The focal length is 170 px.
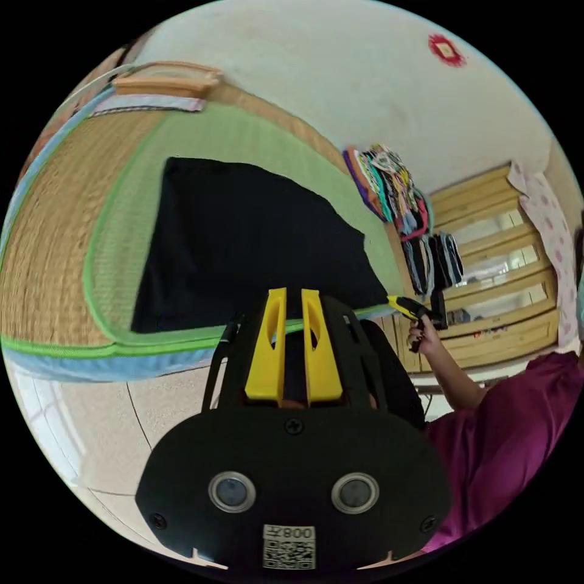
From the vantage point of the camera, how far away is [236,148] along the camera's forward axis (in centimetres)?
42.4

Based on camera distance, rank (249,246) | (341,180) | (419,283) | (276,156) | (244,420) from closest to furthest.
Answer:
1. (244,420)
2. (249,246)
3. (276,156)
4. (341,180)
5. (419,283)

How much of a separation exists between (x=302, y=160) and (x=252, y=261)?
0.683 meters

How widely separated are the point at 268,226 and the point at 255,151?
0.379m

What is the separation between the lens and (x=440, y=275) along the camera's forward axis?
4.428 ft

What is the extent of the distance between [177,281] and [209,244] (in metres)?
0.093

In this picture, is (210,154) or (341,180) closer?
(210,154)

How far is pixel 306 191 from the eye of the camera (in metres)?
0.551

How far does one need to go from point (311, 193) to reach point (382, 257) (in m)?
0.696

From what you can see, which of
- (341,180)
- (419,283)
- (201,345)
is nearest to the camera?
(201,345)

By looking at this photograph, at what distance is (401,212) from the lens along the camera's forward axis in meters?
1.178

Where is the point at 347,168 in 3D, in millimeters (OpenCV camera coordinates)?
(425, -1041, 1119)

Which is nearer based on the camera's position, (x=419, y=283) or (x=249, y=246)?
(x=249, y=246)

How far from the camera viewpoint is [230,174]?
35.3 cm

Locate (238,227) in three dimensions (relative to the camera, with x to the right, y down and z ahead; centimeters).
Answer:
(-12.2, -14.8, 33.7)

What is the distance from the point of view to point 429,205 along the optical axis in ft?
4.528

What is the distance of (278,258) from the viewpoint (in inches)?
15.46

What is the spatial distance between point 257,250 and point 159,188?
271 millimetres

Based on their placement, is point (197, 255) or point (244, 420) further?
point (197, 255)

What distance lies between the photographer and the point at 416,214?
1450 millimetres

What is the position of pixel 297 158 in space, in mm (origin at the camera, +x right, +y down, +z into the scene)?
(9, -648, 645)

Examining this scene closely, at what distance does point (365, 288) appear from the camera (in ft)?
2.171

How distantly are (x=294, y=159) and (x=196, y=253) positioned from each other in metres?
0.683
